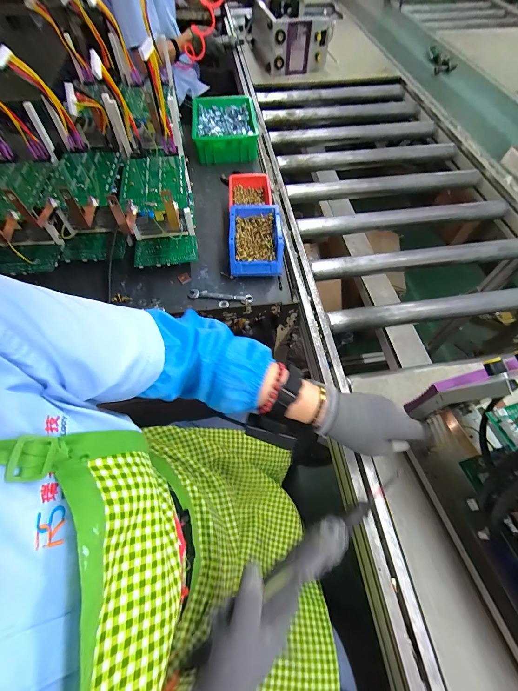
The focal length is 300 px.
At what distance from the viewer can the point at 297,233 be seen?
714 mm

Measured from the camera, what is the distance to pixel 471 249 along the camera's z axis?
2.376ft

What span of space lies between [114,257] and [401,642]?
2.471 feet

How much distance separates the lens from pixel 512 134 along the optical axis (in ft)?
4.197

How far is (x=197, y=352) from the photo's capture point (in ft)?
1.151

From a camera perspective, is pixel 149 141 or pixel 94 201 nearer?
pixel 94 201

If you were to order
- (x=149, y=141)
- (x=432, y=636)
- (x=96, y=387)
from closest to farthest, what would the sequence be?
(x=96, y=387), (x=432, y=636), (x=149, y=141)

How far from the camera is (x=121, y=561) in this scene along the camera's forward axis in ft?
0.701

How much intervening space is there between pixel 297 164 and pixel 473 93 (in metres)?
0.961

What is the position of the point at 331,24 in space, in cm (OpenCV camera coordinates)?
(27.3, -120.3, 112.7)

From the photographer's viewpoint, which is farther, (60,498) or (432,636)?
(432,636)

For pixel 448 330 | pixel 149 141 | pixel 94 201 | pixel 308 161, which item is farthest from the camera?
pixel 448 330

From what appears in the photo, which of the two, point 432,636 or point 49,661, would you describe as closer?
point 49,661

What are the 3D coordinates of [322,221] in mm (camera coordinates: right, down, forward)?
(161, -317, 768)

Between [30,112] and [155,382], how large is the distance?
59.1 cm

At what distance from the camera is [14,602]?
6.58 inches

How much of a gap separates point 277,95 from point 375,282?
82.6cm

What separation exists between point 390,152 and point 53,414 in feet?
3.759

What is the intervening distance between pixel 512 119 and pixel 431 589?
68.64 inches

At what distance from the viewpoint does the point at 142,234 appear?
622 millimetres

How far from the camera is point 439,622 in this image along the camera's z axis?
0.381m

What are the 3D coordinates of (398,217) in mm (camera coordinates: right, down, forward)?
(364, -334, 784)

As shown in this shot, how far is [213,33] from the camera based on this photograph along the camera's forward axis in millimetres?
1159
